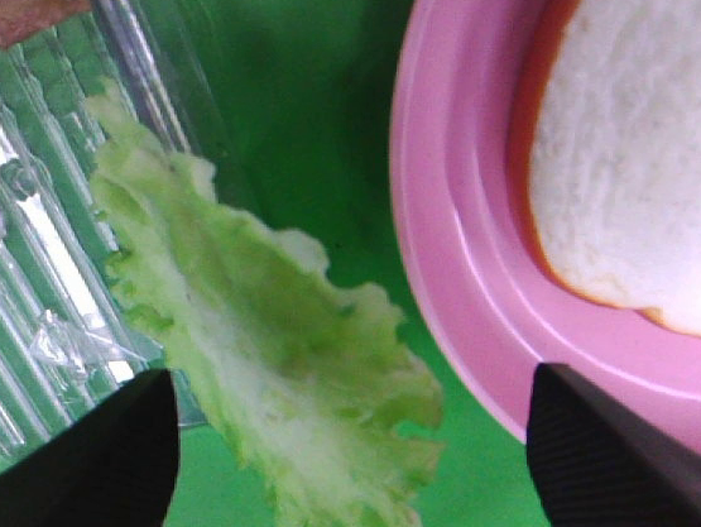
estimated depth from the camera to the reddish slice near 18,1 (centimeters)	14.9
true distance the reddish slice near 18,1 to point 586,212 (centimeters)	14.3
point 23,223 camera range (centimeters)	18.0
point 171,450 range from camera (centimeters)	11.7
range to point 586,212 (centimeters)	14.4
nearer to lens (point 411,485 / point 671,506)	point 671,506
